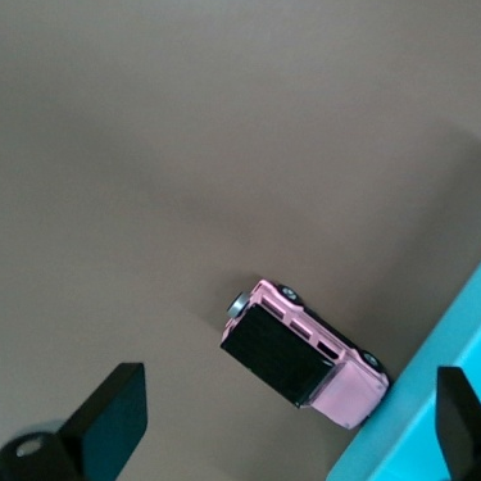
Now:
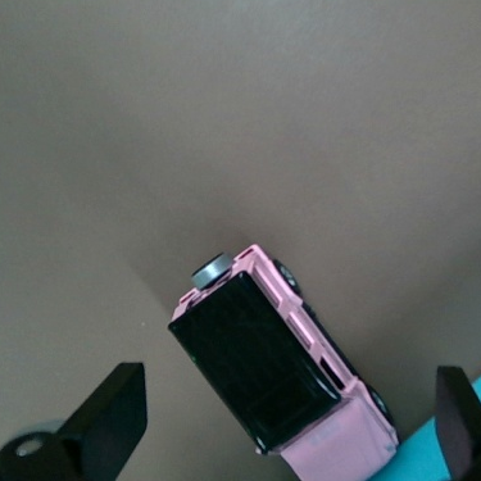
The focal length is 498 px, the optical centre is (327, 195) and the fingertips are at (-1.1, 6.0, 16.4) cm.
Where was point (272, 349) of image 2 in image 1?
[284, 345]
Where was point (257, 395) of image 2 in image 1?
[283, 374]
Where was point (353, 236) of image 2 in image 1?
[326, 255]
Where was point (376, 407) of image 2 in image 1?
[366, 363]
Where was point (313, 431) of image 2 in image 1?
[328, 387]
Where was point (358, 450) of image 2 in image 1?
[360, 393]
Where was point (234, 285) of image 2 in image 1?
[251, 313]
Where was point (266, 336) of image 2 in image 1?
[278, 339]
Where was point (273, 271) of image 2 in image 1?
[277, 294]
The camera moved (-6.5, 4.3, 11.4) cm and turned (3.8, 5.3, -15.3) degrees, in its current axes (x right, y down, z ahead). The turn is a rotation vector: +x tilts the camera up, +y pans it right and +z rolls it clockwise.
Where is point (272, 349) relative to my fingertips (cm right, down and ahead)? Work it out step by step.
In image 1: (284, 345)
Lens distortion: small
Without the rotation = (284, 345) rotated by (-3.8, -5.3, 15.3) degrees = (192, 360)
Shift in x = 192 - 272 = -80 px
Pixels from centre = 192 - 327 = -135 px
Depth = (focal length * move right - pixels from centre * move ahead) / shift = (498 * (-6.5) - (-135) * 11.4) / (-80) = (-3237 - (-1539)) / (-80) = -1698 / (-80) = 21.2 cm
Right of the camera = (x - centre x) * depth / focal length = (272 - 327) * 21.2 / 498 = -2.3 cm
Down from the camera = (y - centre y) * depth / focal length = (349 - 195) * 21.2 / 498 = 6.6 cm
Offset = (right, down, depth) - fingertips = (-2.3, 6.6, 21.2) - (-1.1, 6.0, 16.4) = (-1.2, 0.6, 4.8) cm
Is that point where the fingertips would close? no
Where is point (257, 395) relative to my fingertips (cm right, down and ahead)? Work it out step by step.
In image 1: (283, 374)
Lens distortion: small
Without the rotation = (283, 374) rotated by (-3.8, -5.3, 15.3) degrees = (182, 390)
Shift in x = 182 - 257 = -75 px
Pixels from centre = 182 - 327 = -145 px
Depth = (focal length * move right - pixels from centre * move ahead) / shift = (498 * (-6.5) - (-145) * 11.4) / (-75) = (-3237 - (-1653)) / (-75) = -1584 / (-75) = 21.1 cm
Right of the camera = (x - centre x) * depth / focal length = (257 - 327) * 21.1 / 498 = -3.0 cm
Down from the camera = (y - centre y) * depth / focal length = (395 - 195) * 21.1 / 498 = 8.5 cm
Offset = (right, down, depth) - fingertips = (-3.0, 8.5, 21.1) - (-1.1, 6.0, 16.4) = (-1.9, 2.5, 4.7) cm
Is that point where the fingertips would close? no
